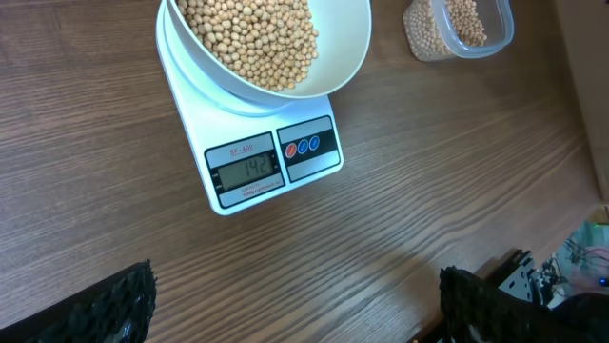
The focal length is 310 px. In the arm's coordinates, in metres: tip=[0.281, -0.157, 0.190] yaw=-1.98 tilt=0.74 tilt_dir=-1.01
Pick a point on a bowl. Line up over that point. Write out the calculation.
Bowl: at (341, 19)
Going straight down, the gripper lands at: (197, 236)
Gap right in the picture ≈ 0.104 m
Gap up in the picture ≈ 0.199 m
Picture right, in the arm's axes = (cos(yaw), sin(yaw)) = (cos(-1.98), sin(-1.98)) = (-0.398, -0.917)
Picture up, in the arm's axes = (-sin(yaw), cos(yaw)) = (0.917, -0.398)
Move = gap right × picture right + gap up × picture up = 0.104 × (-0.398, -0.917) + 0.199 × (0.917, -0.398) = (0.141, -0.175) m
Goal = tip + move = (0.281, -0.157) + (0.141, -0.175) = (0.422, -0.332) m
Length of the move = √(0.141² + (-0.175)²) = 0.225 m
Lined up to begin with (within 0.02 m)? 0.225 ≥ 0.02, so no
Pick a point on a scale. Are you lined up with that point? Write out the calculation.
Scale: at (265, 147)
Going straight down, the gripper lands at: (197, 236)
Gap right in the picture ≈ 0.053 m
Gap up in the picture ≈ 0.083 m
Picture right, in the arm's axes = (cos(yaw), sin(yaw)) = (cos(-1.98), sin(-1.98)) = (-0.398, -0.917)
Picture up, in the arm's axes = (-sin(yaw), cos(yaw)) = (0.917, -0.398)
Move = gap right × picture right + gap up × picture up = 0.053 × (-0.398, -0.917) + 0.083 × (0.917, -0.398) = (0.055, -0.082) m
Goal = tip + move = (0.281, -0.157) + (0.055, -0.082) = (0.336, -0.239) m
Length of the move = √(0.055² + (-0.082)²) = 0.099 m
Lined up (within 0.02 m)? 0.099 ≥ 0.02, so no
